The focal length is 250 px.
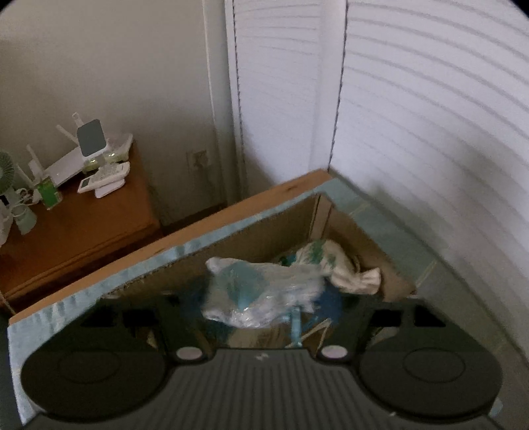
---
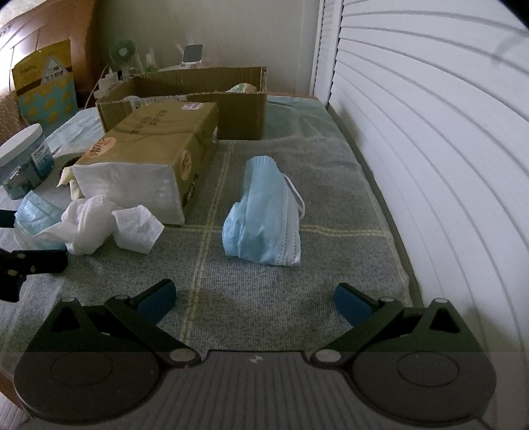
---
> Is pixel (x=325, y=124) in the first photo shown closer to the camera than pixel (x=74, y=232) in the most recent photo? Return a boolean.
False
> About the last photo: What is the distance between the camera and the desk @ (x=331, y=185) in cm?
22.6 cm.
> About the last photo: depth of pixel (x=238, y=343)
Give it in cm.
12.9 cm.
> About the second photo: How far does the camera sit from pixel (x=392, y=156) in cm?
22.0 cm.
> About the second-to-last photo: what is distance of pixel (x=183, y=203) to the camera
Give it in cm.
92.7 cm.
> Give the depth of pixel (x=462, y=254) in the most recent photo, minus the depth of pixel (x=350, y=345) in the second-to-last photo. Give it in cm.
5.5 cm.
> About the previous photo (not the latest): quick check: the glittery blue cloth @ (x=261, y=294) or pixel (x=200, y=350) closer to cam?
Pixel (x=200, y=350).
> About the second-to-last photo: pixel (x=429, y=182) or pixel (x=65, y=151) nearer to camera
Pixel (x=429, y=182).
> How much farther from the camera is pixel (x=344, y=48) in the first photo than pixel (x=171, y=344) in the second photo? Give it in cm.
20.3 cm.
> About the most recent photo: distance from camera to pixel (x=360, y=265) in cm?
16.8 cm.
